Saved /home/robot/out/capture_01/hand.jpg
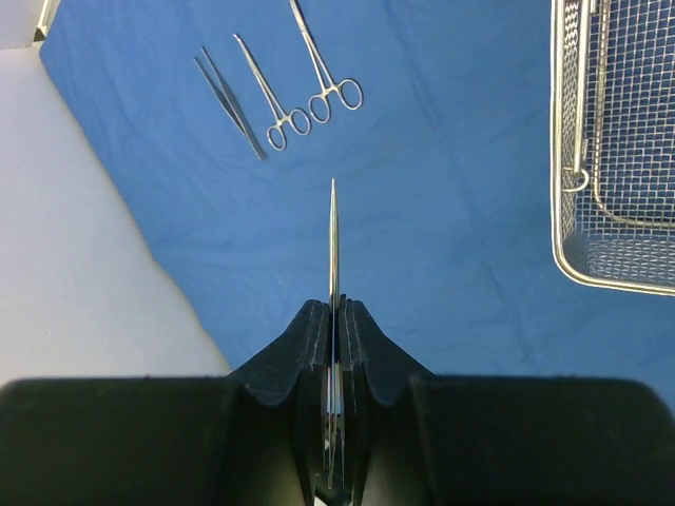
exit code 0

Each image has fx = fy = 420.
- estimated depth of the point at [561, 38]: 22 cm
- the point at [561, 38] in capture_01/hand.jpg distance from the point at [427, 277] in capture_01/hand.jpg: 26 cm
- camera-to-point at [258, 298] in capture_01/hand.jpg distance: 65 cm
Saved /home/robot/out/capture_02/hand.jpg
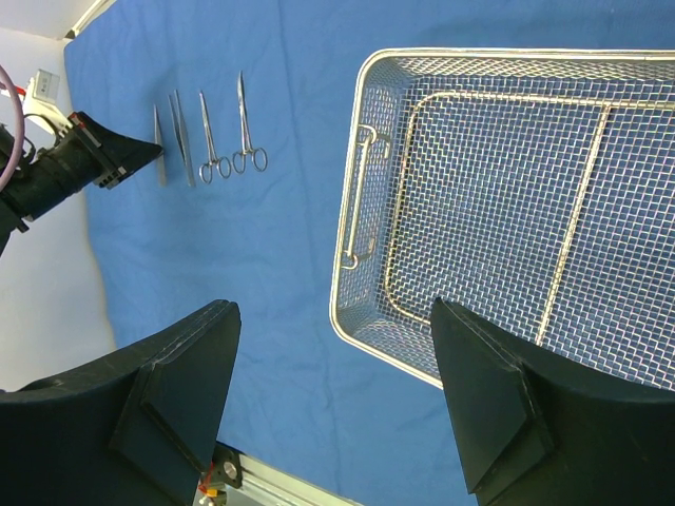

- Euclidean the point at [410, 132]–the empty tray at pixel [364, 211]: 9 cm
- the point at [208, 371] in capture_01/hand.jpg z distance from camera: 82 cm
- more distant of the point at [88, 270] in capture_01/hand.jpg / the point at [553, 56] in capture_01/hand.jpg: the point at [88, 270] in capture_01/hand.jpg
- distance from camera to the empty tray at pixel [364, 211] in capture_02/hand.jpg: 37 cm
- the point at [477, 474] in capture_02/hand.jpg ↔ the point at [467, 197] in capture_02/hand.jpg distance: 29 cm
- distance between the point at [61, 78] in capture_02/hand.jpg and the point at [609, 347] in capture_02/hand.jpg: 100 cm
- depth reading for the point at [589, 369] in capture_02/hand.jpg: 8 cm
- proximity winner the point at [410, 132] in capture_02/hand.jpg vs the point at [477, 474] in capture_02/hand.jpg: the point at [477, 474] in capture_02/hand.jpg
